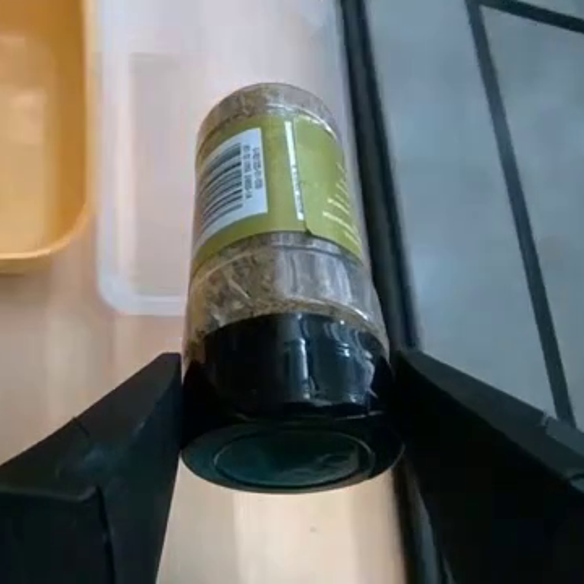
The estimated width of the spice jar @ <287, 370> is 0.04 meters.
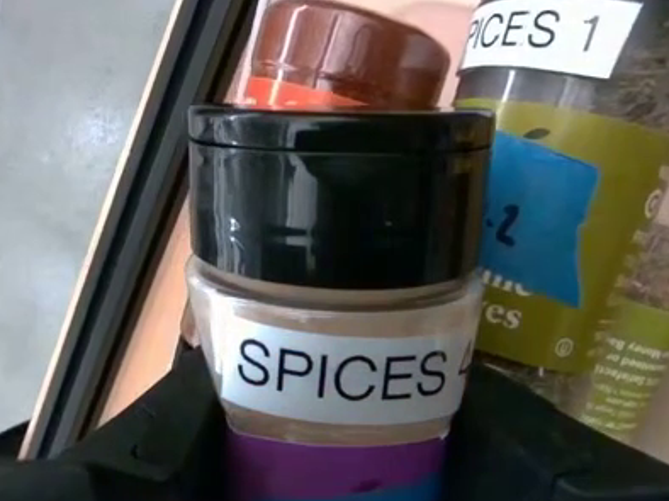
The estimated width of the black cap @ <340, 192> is 0.02 meters.
